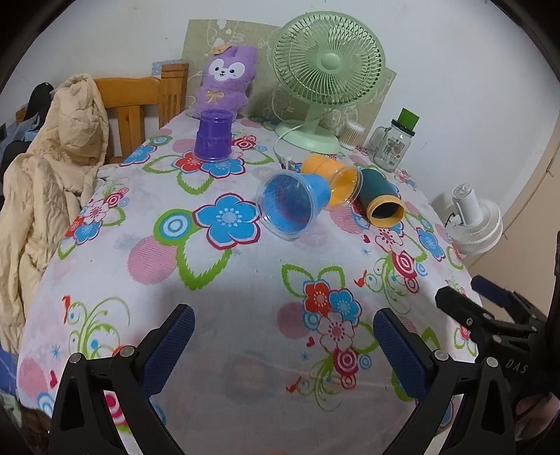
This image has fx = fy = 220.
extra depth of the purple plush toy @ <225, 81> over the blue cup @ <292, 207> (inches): 4.4
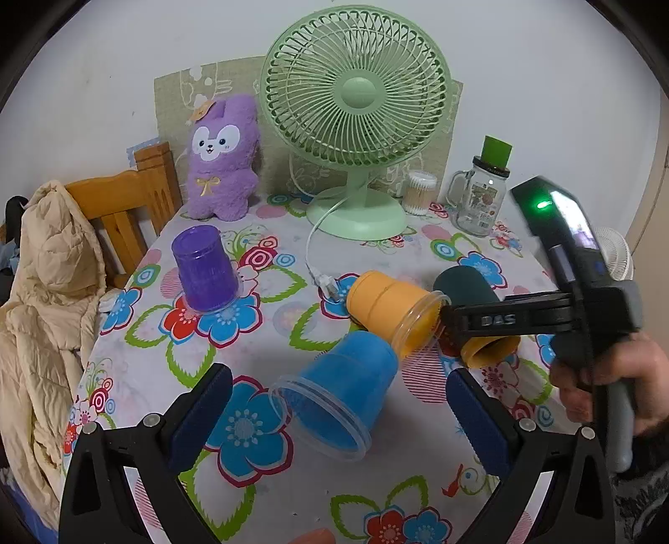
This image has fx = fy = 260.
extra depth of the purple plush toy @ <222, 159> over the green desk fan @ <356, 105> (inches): 5.0
